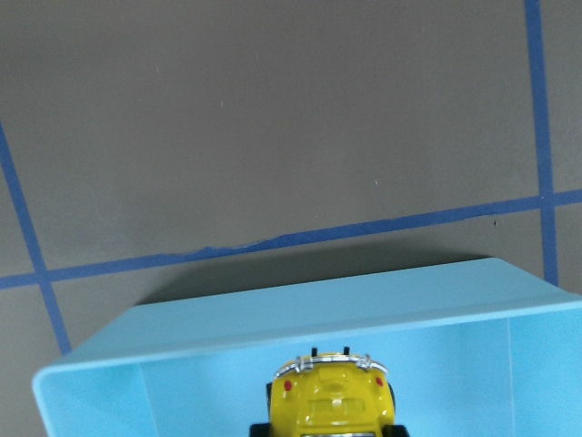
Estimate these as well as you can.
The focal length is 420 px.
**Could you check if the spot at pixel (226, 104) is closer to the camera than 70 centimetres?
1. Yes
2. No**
1. Yes

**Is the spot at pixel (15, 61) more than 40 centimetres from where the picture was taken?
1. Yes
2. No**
2. No

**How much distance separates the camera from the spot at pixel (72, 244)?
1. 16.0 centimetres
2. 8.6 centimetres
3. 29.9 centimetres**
3. 29.9 centimetres

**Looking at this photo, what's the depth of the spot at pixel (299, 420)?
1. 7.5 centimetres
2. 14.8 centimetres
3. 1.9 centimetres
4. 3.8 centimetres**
2. 14.8 centimetres

